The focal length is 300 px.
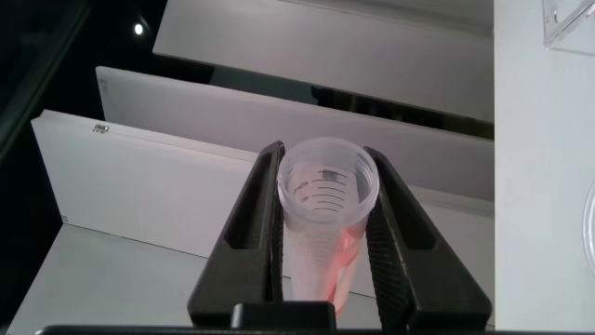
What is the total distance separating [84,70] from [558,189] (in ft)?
8.427

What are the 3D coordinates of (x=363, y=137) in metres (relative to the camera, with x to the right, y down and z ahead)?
(0.244, -0.100, 1.031)

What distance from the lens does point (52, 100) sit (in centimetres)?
195.8

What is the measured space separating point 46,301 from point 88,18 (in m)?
1.881

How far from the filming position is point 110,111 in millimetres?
1155

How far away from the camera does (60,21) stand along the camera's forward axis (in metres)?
1.951

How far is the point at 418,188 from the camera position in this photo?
32.86 inches

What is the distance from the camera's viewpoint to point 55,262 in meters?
1.099

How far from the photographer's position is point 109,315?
40.80 inches

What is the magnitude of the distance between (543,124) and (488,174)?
0.829 meters

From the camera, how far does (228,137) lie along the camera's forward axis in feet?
3.677

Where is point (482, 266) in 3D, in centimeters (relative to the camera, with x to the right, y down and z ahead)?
(55.1, 29.0, 86.3)

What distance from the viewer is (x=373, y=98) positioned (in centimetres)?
143.2

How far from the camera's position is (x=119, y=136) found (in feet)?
2.960

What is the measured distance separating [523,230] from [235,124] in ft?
3.067

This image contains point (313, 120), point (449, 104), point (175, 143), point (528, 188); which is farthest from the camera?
point (449, 104)

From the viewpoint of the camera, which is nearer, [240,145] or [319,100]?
[240,145]

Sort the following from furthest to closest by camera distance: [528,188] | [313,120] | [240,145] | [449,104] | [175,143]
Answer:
[449,104] → [240,145] → [313,120] → [175,143] → [528,188]

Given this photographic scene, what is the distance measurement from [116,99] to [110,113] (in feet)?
0.232

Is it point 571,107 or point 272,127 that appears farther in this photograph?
point 272,127

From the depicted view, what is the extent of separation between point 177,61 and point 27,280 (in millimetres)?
1790

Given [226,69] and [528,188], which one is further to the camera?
[226,69]

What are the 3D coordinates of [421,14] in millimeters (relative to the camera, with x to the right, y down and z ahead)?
(758, -888, 1743)
